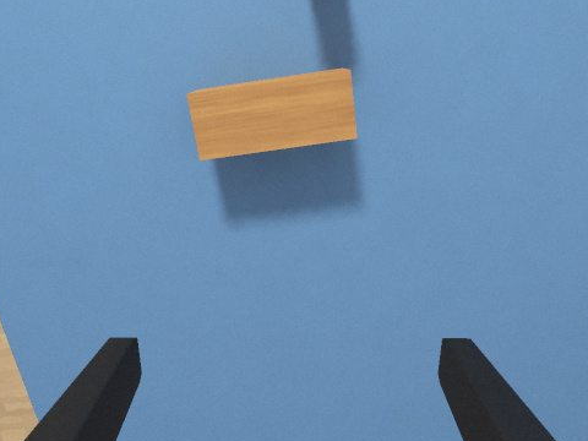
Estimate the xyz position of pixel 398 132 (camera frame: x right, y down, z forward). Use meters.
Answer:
(0.077, -0.065, 0.353)

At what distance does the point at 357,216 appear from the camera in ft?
1.227

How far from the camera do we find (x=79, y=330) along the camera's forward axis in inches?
15.91

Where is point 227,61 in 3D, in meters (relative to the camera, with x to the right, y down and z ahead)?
(-0.047, -0.113, 0.335)

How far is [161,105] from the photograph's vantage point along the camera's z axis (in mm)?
344

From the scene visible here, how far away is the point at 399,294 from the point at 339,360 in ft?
0.261

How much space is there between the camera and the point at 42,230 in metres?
0.374

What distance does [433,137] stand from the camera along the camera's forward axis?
0.355 meters

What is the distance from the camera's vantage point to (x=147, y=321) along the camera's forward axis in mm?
402

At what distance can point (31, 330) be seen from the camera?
40.4 cm

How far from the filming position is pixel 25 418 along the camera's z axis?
1.458 metres

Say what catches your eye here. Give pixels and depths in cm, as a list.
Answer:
- block (273,114): 30.2 cm
